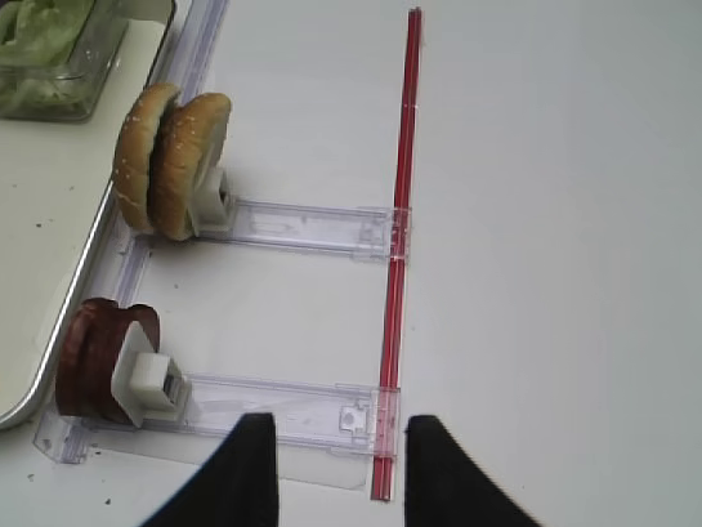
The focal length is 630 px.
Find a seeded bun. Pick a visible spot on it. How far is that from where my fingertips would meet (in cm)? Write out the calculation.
Where the fingertips would meet: pixel (341, 463), depth ≈ 11.9 cm
Seeded bun: pixel (153, 106), depth ≈ 33.6 cm
Forward = object depth - fingertip depth = 33.6 - 11.9 = 21.7 cm
Right of the fingertips ≈ -10.0 cm
Down from the fingertips ≈ -13.0 cm
Straight-line distance = √(forward² + right² + down²) = √(21.7² + (-10.0)² + (-13.0)²) = 27.2 cm
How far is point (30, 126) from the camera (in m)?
0.453
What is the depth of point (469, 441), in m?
0.340
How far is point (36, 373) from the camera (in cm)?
33.2
